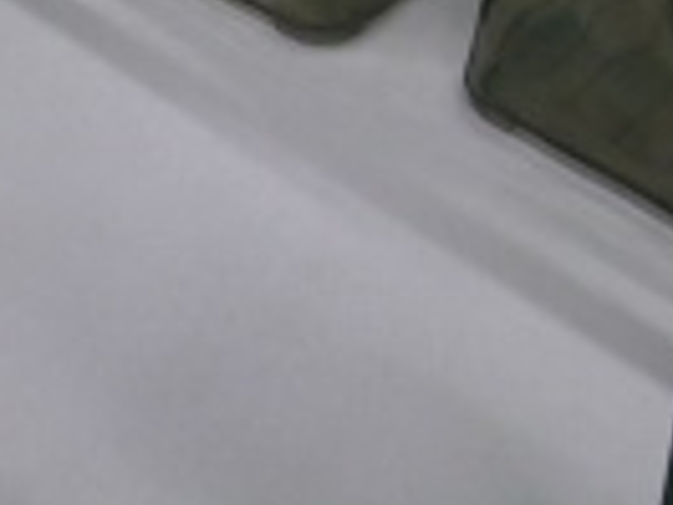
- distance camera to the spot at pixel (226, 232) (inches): 7.4
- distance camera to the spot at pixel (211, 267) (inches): 7.2
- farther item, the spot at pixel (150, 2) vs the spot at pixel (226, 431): spot at pixel (150, 2)
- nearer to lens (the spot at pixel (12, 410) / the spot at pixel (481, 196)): spot at pixel (12, 410)
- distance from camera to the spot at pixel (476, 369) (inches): 6.8
